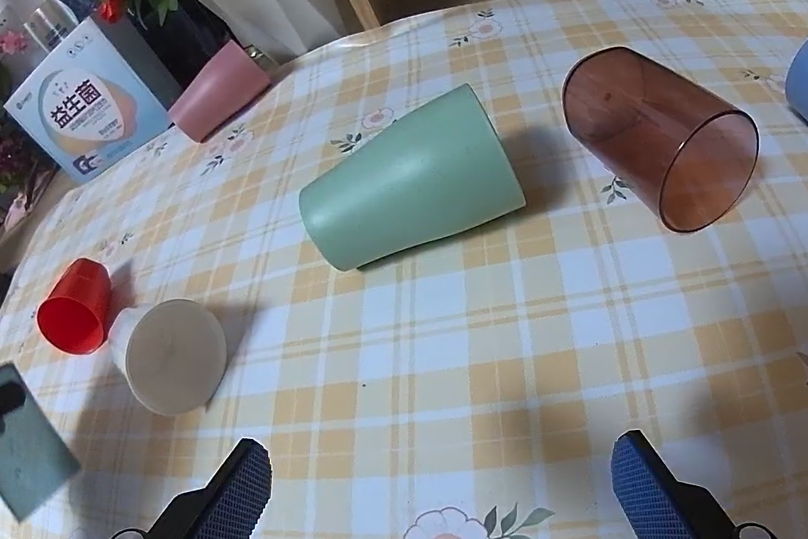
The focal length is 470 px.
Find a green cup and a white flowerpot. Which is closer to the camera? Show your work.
Green cup: pixel (437, 174), depth ≈ 20.9 cm
White flowerpot: pixel (282, 7), depth ≈ 39.2 cm
Compare the depths: 20.9 < 39.2
Answer: green cup
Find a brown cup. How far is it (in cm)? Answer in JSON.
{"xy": [640, 99], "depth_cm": 18.7}
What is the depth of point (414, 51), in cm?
38.4
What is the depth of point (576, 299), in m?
0.21
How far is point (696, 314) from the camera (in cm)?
19.0
